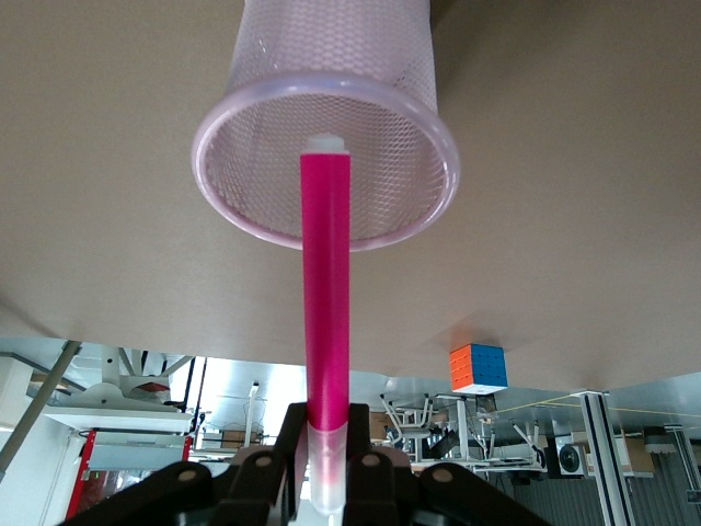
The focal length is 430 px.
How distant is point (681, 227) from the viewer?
0.335 metres

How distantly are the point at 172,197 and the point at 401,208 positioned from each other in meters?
0.209

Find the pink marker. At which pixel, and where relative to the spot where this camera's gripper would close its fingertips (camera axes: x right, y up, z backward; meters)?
(328, 319), offset (0.003, 0.047, 0.039)

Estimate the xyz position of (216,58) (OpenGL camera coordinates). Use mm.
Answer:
(-68, 103, -208)

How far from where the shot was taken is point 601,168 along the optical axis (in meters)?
0.275

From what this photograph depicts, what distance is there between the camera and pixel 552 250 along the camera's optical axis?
37.3cm

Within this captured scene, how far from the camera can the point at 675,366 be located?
725mm

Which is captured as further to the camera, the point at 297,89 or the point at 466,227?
the point at 466,227

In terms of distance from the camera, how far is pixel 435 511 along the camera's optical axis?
0.104m

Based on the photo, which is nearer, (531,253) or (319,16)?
(319,16)

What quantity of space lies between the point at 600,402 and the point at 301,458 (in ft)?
3.262

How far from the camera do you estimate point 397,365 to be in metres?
0.740

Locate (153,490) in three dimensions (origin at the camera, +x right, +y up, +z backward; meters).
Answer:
(-0.049, -0.054, -0.103)

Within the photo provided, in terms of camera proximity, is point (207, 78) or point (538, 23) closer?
point (538, 23)

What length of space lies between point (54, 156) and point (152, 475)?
0.822 feet

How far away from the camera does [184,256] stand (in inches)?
15.54

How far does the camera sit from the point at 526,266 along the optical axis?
402 mm

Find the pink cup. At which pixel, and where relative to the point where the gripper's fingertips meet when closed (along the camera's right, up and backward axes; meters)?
(378,181), offset (0.021, 0.099, -0.019)

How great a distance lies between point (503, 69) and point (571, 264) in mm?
244
